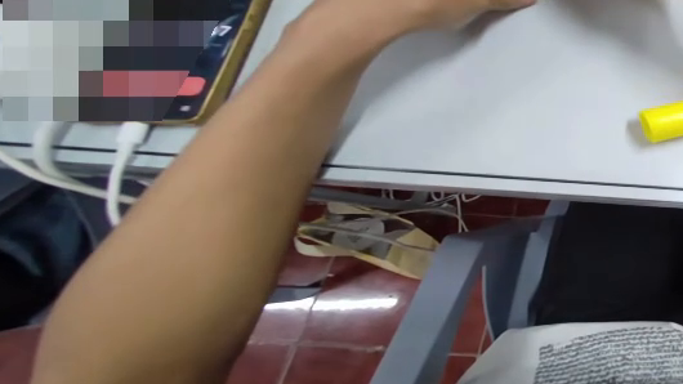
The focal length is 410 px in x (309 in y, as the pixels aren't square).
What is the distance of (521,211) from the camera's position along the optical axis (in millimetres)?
1056

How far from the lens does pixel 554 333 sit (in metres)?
0.455

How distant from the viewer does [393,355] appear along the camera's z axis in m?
0.464

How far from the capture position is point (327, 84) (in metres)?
0.253

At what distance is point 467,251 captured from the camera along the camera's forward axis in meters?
0.484

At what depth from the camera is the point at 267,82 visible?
0.256m

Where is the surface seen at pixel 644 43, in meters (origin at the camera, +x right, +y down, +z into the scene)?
(0.163, -0.127, 0.223)

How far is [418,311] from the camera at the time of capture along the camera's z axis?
1.546 ft

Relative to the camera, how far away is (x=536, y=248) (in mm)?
608

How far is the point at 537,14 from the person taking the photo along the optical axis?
0.878ft
